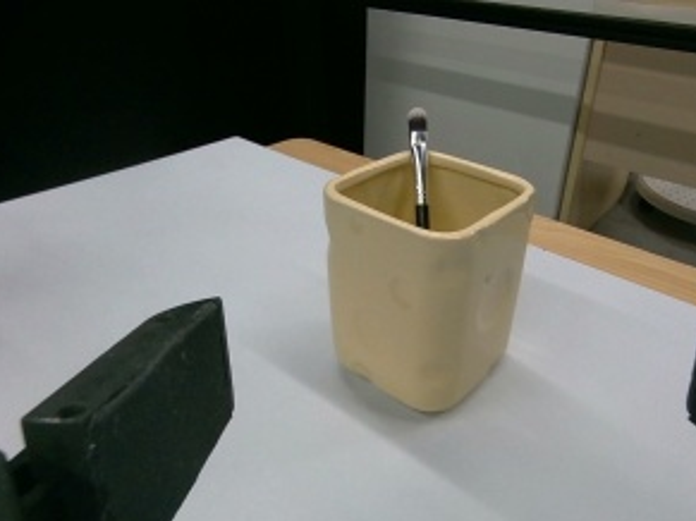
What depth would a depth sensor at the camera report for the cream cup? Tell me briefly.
In this image, the depth of the cream cup is roughly 21.9 cm.

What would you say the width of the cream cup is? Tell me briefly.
A grasp on the cream cup requires a jaw opening of about 9.5 cm.

